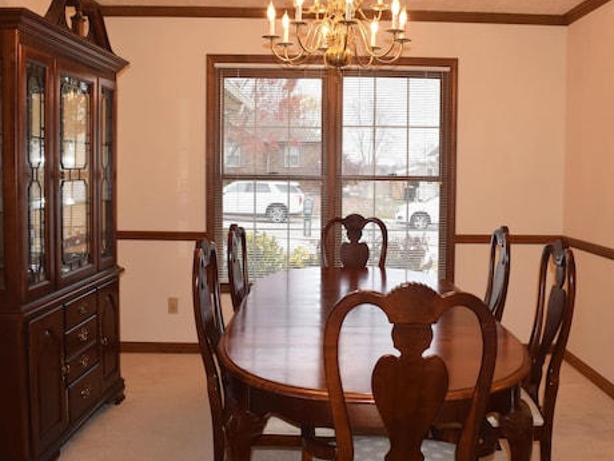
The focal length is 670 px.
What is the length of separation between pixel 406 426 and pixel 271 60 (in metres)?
3.67

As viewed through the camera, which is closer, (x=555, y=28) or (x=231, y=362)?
(x=231, y=362)

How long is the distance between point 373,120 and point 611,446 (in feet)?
8.79

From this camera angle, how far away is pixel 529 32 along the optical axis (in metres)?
4.81

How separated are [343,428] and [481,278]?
3.52m

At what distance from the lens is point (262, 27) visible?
484 centimetres

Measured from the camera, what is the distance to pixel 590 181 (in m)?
4.41

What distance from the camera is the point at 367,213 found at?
4.98 m

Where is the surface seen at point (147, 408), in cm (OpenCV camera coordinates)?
(-90, 100, 390)

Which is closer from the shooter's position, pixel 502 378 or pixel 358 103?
pixel 502 378

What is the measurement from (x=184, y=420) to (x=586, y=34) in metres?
3.56

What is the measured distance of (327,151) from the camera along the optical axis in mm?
4904

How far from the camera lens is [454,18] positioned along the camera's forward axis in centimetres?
479

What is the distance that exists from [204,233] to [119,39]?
1.52m

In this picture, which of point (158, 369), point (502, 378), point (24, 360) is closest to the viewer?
point (502, 378)

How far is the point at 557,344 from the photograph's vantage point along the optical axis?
7.70 feet

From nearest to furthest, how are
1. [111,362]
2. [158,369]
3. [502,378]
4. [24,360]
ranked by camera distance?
[502,378]
[24,360]
[111,362]
[158,369]

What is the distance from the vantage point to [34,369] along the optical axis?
2.89m

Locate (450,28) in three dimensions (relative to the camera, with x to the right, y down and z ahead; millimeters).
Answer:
(1042, -1464, 4813)

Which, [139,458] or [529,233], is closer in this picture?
[139,458]

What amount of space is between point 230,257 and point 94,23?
1.61 metres

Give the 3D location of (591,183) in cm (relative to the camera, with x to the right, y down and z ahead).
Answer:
(190, -31, 439)

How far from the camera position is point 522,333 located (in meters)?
5.05
